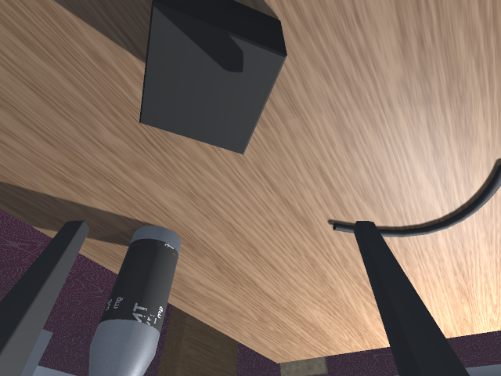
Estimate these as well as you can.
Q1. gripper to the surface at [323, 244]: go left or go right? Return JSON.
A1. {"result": "right"}

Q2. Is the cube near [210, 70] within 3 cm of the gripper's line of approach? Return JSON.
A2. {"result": false}

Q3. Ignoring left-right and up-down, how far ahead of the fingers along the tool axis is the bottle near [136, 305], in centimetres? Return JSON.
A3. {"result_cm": 2.3}

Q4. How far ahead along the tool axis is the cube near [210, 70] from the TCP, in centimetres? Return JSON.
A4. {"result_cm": 4.0}

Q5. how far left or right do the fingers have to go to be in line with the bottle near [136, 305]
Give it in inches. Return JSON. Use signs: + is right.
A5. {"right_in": -2.9}

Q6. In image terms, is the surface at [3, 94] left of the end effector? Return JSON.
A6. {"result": true}

